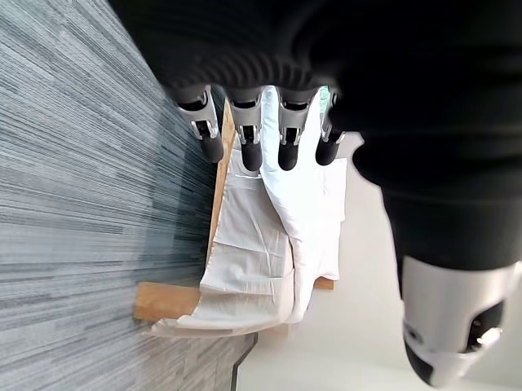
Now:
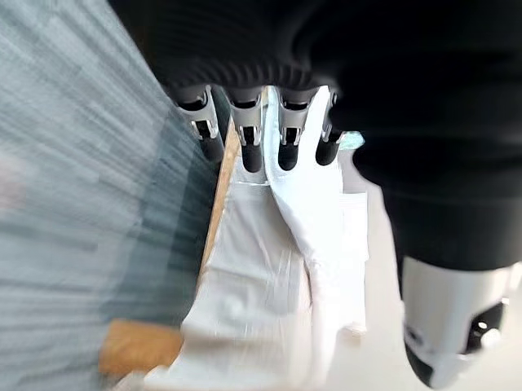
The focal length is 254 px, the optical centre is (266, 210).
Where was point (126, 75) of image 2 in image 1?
[126, 72]
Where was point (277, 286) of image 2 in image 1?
[269, 256]
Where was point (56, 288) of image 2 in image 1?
[98, 264]
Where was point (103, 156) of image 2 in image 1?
[117, 153]
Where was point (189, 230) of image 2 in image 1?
[190, 204]
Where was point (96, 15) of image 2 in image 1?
[96, 16]
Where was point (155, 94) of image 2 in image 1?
[152, 85]
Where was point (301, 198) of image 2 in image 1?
[287, 190]
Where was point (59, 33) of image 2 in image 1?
[69, 44]
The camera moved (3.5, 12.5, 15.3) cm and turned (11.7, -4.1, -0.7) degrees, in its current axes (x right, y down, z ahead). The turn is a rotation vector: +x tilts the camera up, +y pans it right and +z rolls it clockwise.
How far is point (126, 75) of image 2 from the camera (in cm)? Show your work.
Match in image 1: (126, 72)
Lens distortion: small
Without the rotation = (126, 72) rotated by (-11.7, 4.1, 0.7) degrees = (160, 135)
Shift in y = 135 - 75 = 60 px
Pixels from centre = 135 - 210 = -75 px
Depth = (focal length * move down - pixels from centre * move ahead) / shift = (254 * 12.5 - (-75) * 15.3) / 60 = (3175 - (-1147.5)) / 60 = 4322.5 / 60 = 72.0 cm
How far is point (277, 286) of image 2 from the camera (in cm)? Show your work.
Match in image 1: (269, 256)
Lens distortion: small
Without the rotation = (269, 256) rotated by (-11.7, 4.1, 0.7) degrees = (287, 313)
Shift in y = 313 - 286 = 27 px
Pixels from centre = 313 - 210 = 103 px
Depth = (focal length * move down - pixels from centre * move ahead) / shift = (254 * 12.5 - 103 * 15.3) / 27 = (3175 - 1575.9) / 27 = 1599.1 / 27 = 59.2 cm
